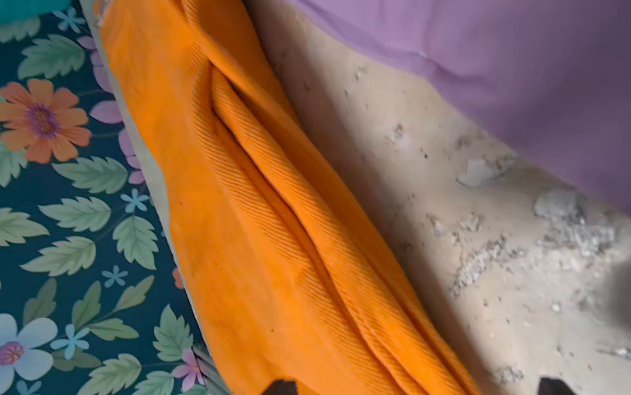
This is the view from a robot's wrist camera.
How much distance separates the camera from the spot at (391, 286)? approximately 13.4 cm
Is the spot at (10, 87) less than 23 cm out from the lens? no
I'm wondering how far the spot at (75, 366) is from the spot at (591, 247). approximately 66.5 cm
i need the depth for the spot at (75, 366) approximately 58.9 cm
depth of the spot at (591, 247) approximately 8.9 cm
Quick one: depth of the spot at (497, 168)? approximately 10.6 cm
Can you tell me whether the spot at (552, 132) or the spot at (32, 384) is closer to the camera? the spot at (552, 132)
